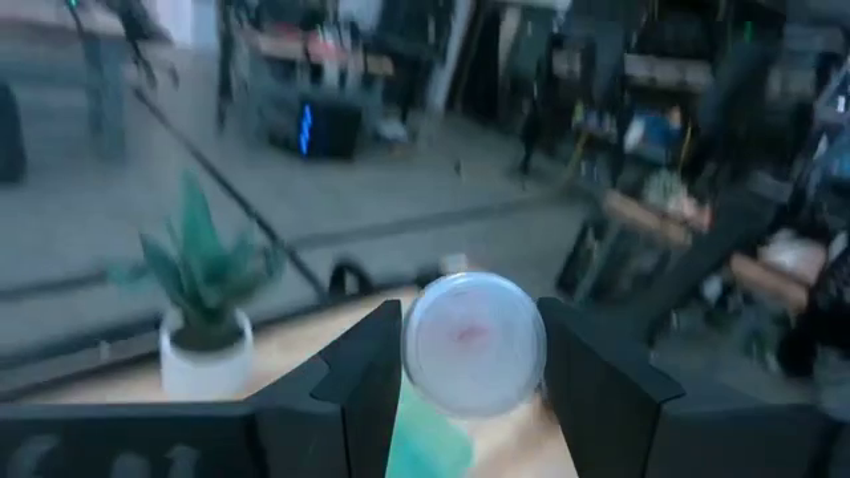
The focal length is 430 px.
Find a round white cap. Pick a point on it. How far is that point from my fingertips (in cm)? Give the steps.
Where the fingertips would meet: pixel (468, 318), depth: about 11.0 cm
Round white cap: pixel (473, 341), depth: about 9.9 cm
Ahead = object depth - fingertip depth = 9.9 - 11.0 = -1.1 cm
Right of the fingertips: about 0.0 cm
Down from the fingertips: about 0.4 cm
Straight-line distance = sqrt(ahead^2 + right^2 + down^2) = sqrt((-1.1)^2 + 0.0^2 + 0.4^2) = 1.2 cm
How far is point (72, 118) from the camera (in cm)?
296.9
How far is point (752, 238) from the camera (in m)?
0.544
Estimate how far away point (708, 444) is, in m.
0.048
